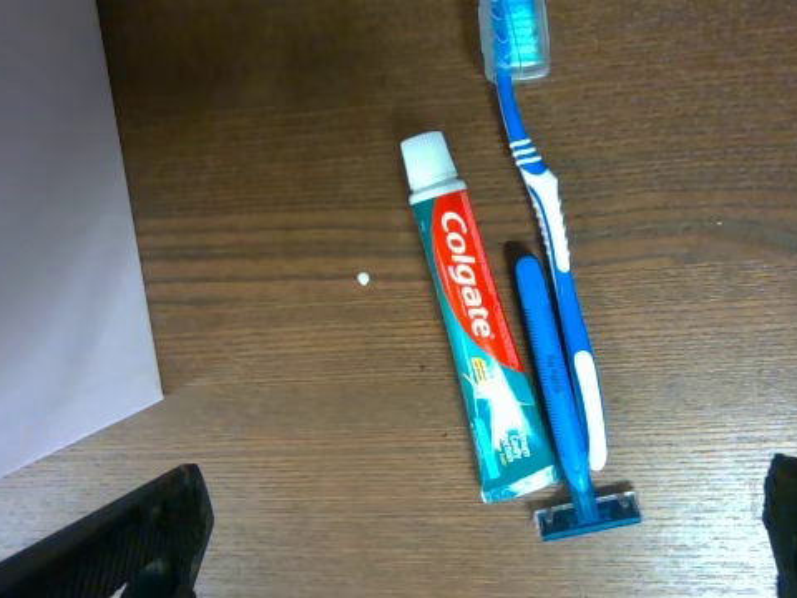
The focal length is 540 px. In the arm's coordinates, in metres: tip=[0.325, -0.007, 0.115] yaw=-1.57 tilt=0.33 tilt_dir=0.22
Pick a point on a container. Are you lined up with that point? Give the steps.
Container: at (24, 249)
Where the gripper would land: (489, 360)
Offset right in the image ≈ -0.146 m
Offset up in the image ≈ 0.040 m
Image right, in the arm's axes = (cos(yaw), sin(yaw)) = (cos(-1.57), sin(-1.57)) = (0.001, -1.000)
Image up, in the arm's axes = (-sin(yaw), cos(yaw)) = (1.000, 0.001)
Move = offset right · image right + offset up · image up = -0.146 · (0.001, -1.000) + 0.040 · (1.000, 0.001) = (0.040, 0.146) m
New position = tip + move = (0.325, -0.007) + (0.040, 0.146) = (0.365, 0.139) m
Length of the move = √(0.040² + 0.146²) = 0.151 m
Lined up (within 0.02 m)? 0.151 ≥ 0.02, so no
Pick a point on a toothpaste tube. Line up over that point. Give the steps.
Toothpaste tube: at (475, 333)
Where the gripper would land: (489, 360)
Offset right in the image ≈ -0.006 m
Offset up in the image ≈ 0.011 m
Image right, in the arm's axes = (cos(yaw), sin(yaw)) = (cos(-1.57), sin(-1.57)) = (0.001, -1.000)
Image up, in the arm's axes = (-sin(yaw), cos(yaw)) = (1.000, 0.001)
Move = offset right · image right + offset up · image up = -0.006 · (0.001, -1.000) + 0.011 · (1.000, 0.001) = (0.011, 0.006) m
New position = tip + move = (0.325, -0.007) + (0.011, 0.006) = (0.336, -0.001) m
Length of the move = √(0.011² + 0.006²) = 0.013 m
Lined up to begin with (within 0.02 m)? 0.013 < 0.02, so yes
